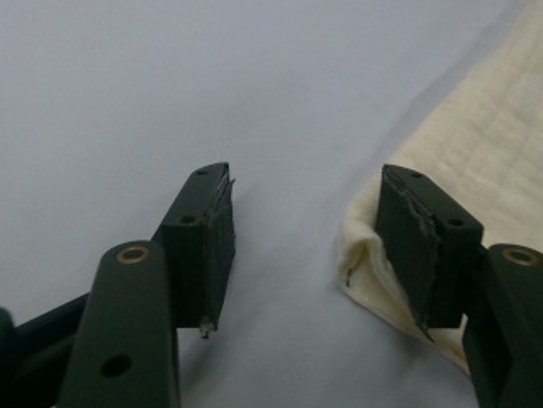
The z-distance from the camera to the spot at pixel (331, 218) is 11.4 cm.
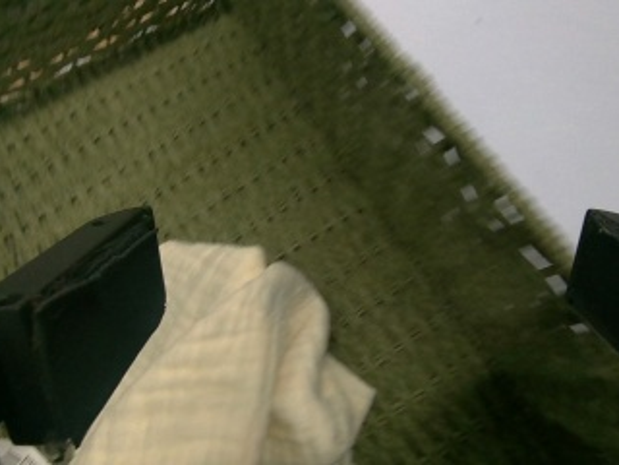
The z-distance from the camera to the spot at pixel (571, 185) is 24.1 cm.
